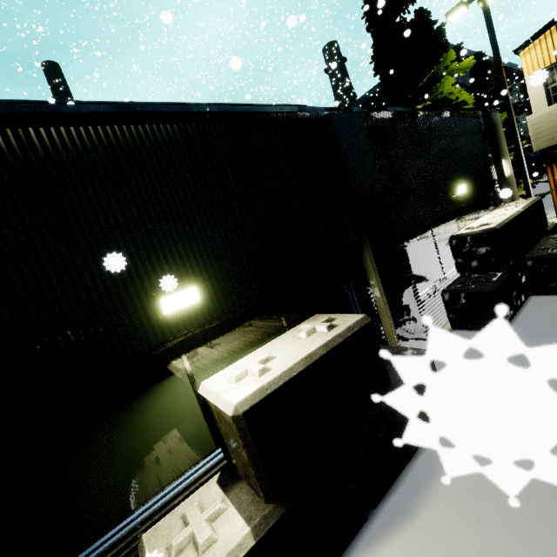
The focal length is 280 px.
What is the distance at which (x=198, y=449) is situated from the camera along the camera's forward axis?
3363mm

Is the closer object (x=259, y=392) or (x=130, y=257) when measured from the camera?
(x=259, y=392)

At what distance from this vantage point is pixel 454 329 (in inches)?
246

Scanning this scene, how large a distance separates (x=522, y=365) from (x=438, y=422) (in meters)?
5.77

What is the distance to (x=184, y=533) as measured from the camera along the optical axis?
7.97 ft

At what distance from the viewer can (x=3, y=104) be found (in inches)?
93.4

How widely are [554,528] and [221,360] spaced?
3.53 meters

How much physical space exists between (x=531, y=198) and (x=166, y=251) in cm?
998

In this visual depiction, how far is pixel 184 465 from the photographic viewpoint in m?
3.26

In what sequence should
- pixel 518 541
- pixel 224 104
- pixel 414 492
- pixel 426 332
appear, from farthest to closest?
pixel 224 104 > pixel 426 332 > pixel 414 492 > pixel 518 541

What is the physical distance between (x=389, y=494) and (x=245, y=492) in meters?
1.71

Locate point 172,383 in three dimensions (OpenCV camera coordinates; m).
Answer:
(-1.24, 1.23, 3.27)

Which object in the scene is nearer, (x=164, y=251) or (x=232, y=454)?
(x=232, y=454)

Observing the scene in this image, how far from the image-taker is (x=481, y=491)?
9.45 ft

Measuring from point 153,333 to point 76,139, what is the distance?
7.11 feet

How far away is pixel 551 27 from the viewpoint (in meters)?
10.6

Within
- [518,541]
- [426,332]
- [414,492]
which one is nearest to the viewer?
[518,541]

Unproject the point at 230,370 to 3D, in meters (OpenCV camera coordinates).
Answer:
(-0.54, 1.03, 3.11)

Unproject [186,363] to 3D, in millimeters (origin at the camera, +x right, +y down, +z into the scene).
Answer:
(-1105, 1021, 3352)

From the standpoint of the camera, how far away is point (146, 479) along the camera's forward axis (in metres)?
3.03

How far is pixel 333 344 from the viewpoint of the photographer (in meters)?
2.98

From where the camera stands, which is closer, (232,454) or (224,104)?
(232,454)

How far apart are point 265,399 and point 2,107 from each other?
3357mm
